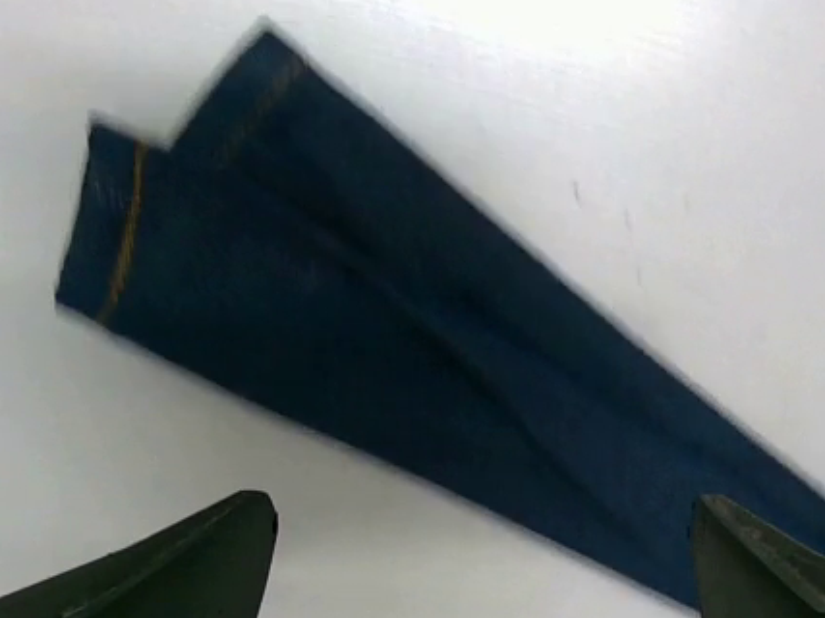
How much more forward travel do the fingers need to be level with the denim at (x=284, y=253)? Roughly is fine. Say it as you would aloud.
=> Ten centimetres.
How far left/right must the TCP travel to sit in line with the denim at (x=284, y=253)? Roughly is fine. Say it as you would aloud.
=> Left six centimetres.
